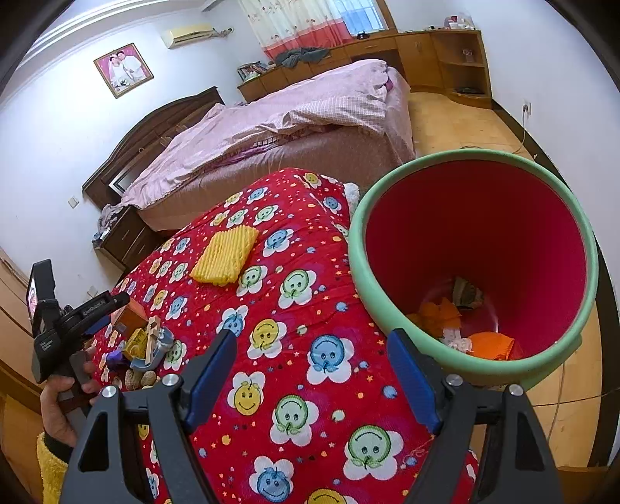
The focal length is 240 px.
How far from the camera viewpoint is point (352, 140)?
68.0 centimetres

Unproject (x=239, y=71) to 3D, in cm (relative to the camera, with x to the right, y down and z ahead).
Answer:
(-110.6, -307.1, 261.0)

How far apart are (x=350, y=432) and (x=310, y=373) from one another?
0.052 metres

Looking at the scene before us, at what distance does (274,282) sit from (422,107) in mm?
2421

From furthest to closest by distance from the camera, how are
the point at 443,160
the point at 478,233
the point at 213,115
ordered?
1. the point at 213,115
2. the point at 478,233
3. the point at 443,160

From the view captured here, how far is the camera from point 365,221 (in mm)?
205

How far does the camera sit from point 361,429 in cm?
12.1

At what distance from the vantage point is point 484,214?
245 mm

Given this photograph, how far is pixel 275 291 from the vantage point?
0.221 m

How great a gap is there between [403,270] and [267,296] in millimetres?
197

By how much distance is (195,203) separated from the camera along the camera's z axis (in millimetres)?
1188

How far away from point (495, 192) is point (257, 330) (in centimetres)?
30.9

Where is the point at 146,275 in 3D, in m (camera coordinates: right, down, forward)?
(-0.319, 0.010, 0.382)

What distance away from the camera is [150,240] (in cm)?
165.5

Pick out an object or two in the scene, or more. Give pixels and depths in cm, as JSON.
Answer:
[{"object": "bin", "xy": [476, 267], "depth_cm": 32.0}, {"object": "yellow cloth", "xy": [224, 256], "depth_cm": 26.9}]

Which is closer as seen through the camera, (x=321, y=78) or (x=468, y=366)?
(x=468, y=366)

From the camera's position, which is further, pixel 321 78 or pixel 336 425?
pixel 321 78

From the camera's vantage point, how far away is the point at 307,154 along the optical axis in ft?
2.523
